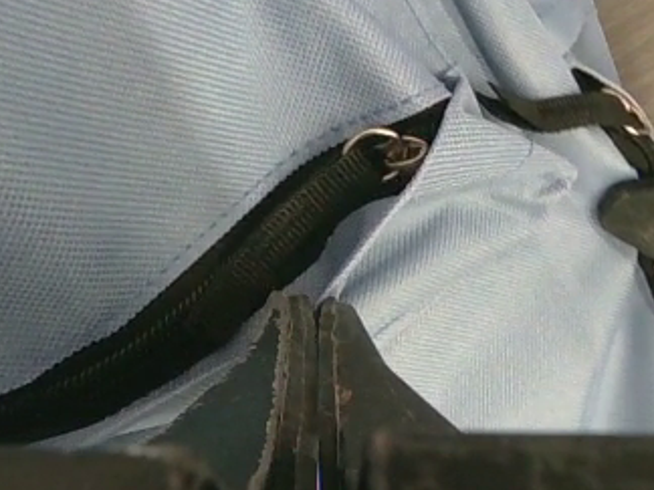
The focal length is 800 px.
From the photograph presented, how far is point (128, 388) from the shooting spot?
0.163m

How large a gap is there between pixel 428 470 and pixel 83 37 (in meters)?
0.135

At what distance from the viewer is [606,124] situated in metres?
0.201

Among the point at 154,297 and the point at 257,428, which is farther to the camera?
the point at 154,297

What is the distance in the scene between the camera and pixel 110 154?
0.155 m

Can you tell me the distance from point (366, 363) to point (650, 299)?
5.71 inches

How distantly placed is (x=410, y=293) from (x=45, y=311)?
79 mm

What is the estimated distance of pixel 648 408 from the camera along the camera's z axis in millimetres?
221

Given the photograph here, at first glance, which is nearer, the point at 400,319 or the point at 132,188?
the point at 132,188

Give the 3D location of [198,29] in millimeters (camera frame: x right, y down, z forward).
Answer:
(-26, -44, 159)

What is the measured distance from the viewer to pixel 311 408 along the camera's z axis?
0.299ft

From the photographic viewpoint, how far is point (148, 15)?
0.504 feet

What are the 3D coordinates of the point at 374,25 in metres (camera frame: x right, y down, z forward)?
(0.010, -0.049, 0.173)

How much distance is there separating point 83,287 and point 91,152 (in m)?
0.027

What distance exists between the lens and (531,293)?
0.202 m

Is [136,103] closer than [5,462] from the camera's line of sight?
No

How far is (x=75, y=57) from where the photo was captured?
0.149 metres

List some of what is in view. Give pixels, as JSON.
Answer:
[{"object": "metal ring", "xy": [396, 154]}]
